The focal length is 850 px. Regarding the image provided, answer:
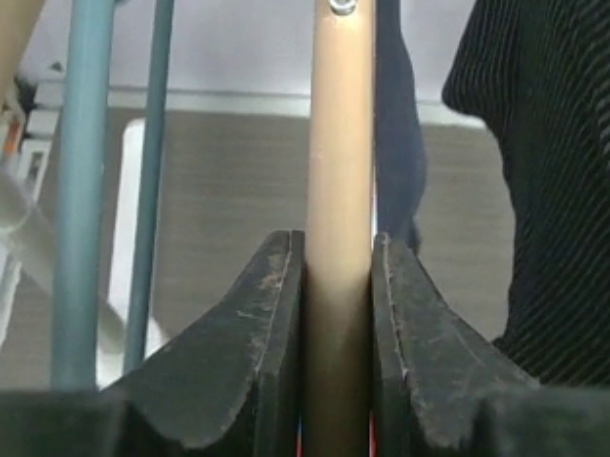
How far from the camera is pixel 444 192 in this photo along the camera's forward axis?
0.685 metres

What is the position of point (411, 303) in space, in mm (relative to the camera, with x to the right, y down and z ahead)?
(14, 9, 108)

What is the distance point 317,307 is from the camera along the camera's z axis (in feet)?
0.395

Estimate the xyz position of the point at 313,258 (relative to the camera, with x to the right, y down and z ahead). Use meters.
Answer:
(0.001, 0.004, 0.124)

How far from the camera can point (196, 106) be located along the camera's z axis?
0.725 metres

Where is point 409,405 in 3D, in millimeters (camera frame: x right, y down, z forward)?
(9, 15, 75)

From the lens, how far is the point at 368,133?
0.128 m

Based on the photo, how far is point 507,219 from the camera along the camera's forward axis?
674mm

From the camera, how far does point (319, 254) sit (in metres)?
0.123

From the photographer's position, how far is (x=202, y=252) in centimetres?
66.8

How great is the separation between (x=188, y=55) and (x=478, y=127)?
25.1 centimetres

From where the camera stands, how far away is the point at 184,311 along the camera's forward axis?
64.9cm

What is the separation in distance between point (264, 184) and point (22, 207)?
1.015 feet

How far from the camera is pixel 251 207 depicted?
2.241 ft
